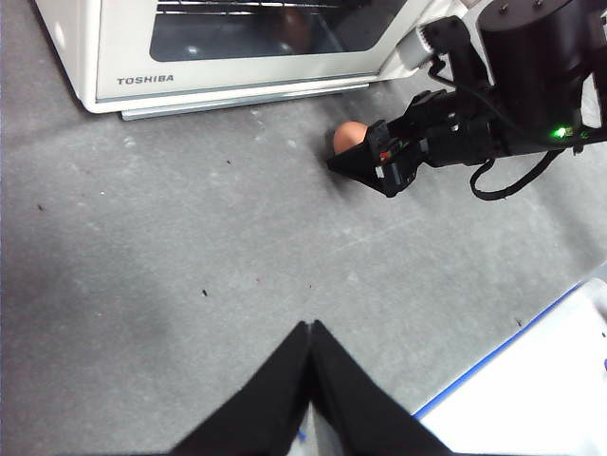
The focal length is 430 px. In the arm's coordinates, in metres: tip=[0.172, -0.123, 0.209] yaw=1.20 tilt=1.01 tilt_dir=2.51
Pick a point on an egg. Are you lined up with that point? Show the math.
Egg: at (351, 133)
Spot straight below the gripper: (194, 436)
Error right in the picture ≈ 0.104 m
Error up in the picture ≈ 0.269 m
Picture right, in the arm's axes = (cos(yaw), sin(yaw)) = (cos(1.20), sin(1.20)) = (0.362, 0.932)
Picture up, in the arm's axes = (-sin(yaw), cos(yaw)) = (-0.932, 0.362)
Move = error right * picture right + error up * picture up = 0.104 * (0.362, 0.932) + 0.269 * (-0.932, 0.362) = (-0.213, 0.194) m
Target = tip + move = (0.172, -0.123) + (-0.213, 0.194) = (-0.041, 0.071) m
Distance to move = sqrt((-0.213)^2 + 0.194^2) = 0.288 m
Lined up (within 0.02 m)? 0.288 >= 0.02, so no
